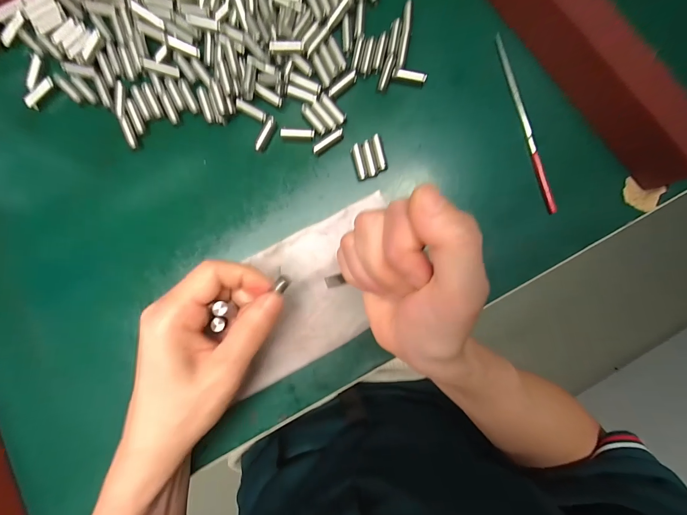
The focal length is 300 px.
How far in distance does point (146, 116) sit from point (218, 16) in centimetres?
9.0

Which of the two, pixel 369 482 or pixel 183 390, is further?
pixel 369 482

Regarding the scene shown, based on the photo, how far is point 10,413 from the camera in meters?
0.227

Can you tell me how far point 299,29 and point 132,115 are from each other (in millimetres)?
137

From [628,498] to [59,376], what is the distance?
415 mm

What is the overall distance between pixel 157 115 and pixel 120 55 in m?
0.053

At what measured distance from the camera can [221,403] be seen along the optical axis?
0.158m

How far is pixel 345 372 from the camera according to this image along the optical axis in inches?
8.65

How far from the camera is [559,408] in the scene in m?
0.226

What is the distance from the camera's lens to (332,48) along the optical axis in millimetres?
222

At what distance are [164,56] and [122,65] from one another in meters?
0.032

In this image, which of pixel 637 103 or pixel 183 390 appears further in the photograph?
pixel 637 103

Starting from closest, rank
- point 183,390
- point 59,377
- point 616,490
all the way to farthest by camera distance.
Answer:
point 183,390
point 616,490
point 59,377

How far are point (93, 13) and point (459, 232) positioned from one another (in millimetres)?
305

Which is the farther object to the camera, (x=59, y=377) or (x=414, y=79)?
(x=59, y=377)

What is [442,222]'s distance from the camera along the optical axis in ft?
0.386

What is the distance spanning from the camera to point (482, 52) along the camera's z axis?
0.753 feet

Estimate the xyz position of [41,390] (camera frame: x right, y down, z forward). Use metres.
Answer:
(-0.248, 0.110, 0.249)

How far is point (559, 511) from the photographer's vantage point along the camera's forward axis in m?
0.176

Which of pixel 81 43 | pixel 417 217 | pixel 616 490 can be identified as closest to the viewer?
pixel 417 217

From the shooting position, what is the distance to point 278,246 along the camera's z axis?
221mm

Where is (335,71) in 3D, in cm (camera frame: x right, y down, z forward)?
(-0.5, -13.6, 22.0)

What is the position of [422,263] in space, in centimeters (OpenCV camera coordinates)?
(3.4, 0.3, 13.0)
